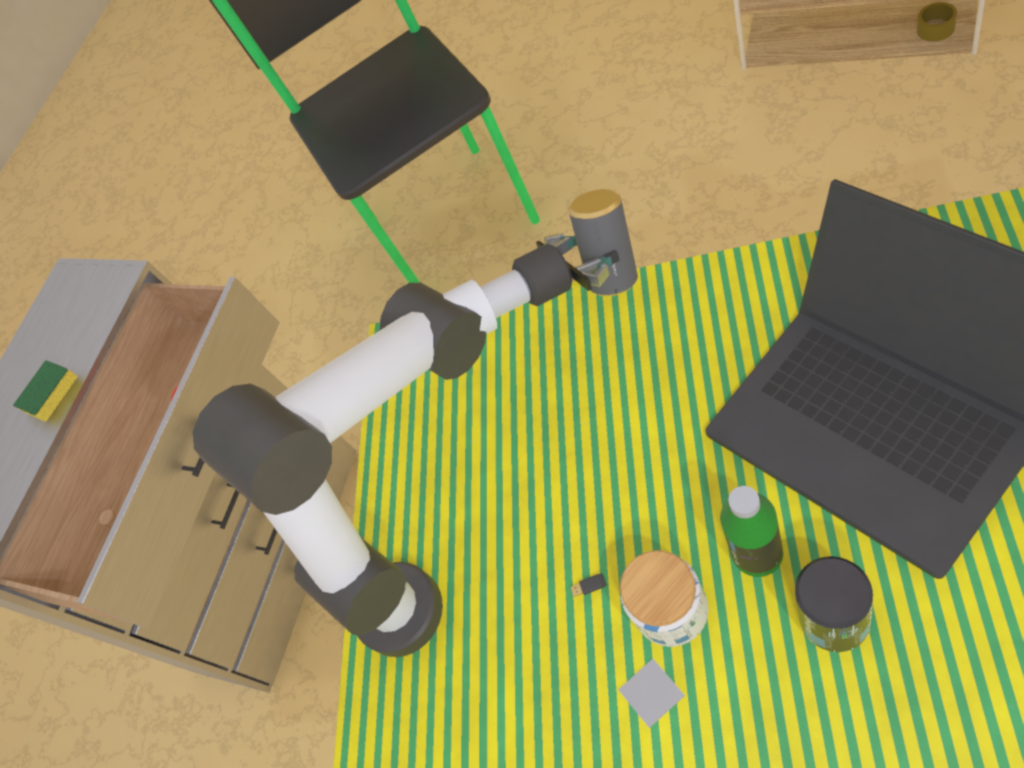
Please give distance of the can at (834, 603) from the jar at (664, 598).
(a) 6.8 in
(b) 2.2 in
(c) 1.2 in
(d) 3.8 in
a
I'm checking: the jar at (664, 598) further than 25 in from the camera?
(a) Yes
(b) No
a
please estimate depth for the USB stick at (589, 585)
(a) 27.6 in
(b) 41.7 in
b
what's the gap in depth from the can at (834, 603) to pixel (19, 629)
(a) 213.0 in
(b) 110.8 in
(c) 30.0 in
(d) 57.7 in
d
